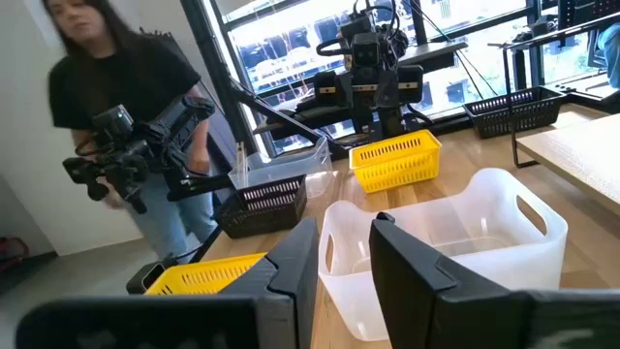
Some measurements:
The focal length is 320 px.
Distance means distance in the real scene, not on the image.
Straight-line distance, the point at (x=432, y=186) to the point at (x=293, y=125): 37.2 cm.
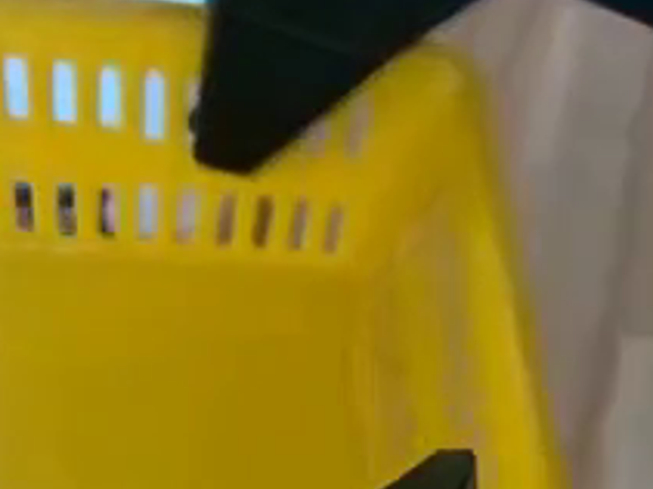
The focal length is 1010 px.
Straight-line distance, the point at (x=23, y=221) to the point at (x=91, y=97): 3.7 cm.
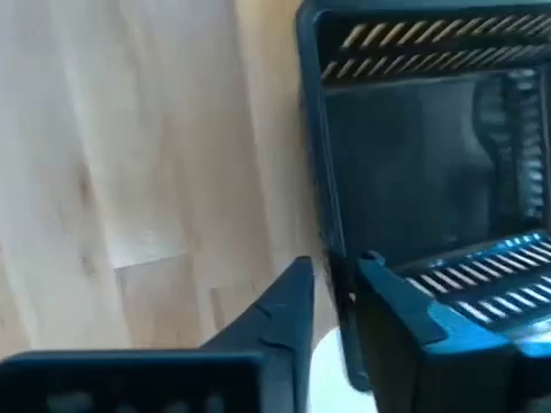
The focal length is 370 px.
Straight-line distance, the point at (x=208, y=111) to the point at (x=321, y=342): 15.0 cm.
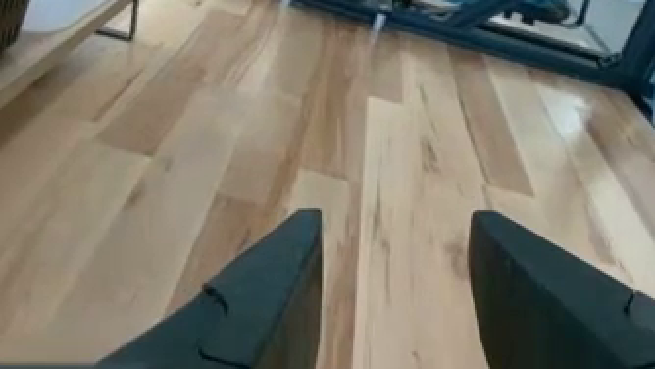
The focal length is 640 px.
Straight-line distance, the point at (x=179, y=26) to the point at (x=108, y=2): 11.4 cm.
